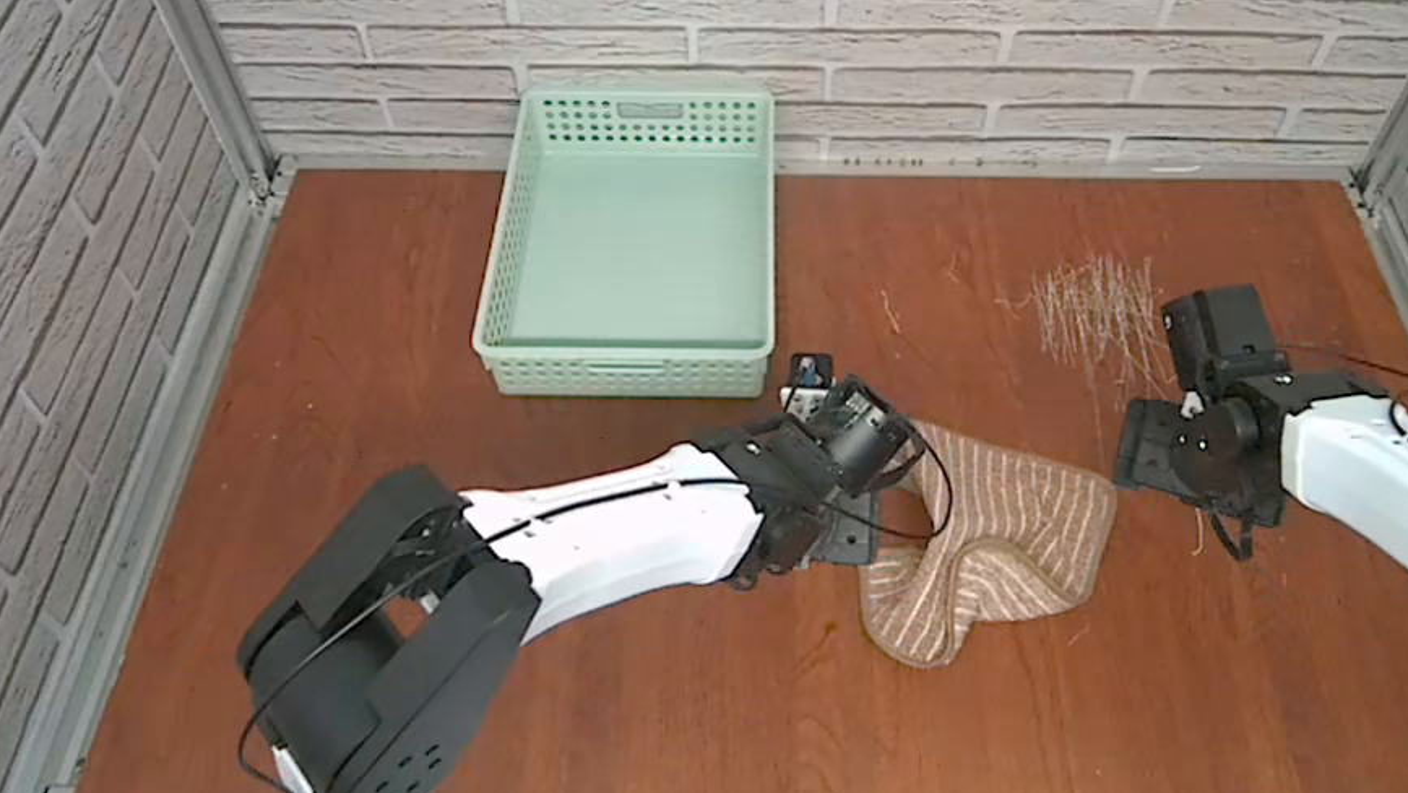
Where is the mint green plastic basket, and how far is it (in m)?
(637, 244), 1.174 m
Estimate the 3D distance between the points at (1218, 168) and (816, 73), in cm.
45.1
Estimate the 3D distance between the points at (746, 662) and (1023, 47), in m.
0.640
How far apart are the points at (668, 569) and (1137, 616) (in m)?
0.494
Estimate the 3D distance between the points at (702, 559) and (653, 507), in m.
0.053
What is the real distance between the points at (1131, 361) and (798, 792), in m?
0.492
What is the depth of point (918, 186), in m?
1.222
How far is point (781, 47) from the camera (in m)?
1.158
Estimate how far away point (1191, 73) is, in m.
1.186
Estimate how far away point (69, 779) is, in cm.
86.3
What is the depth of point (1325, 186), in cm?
124.0
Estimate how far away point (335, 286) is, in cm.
114.3
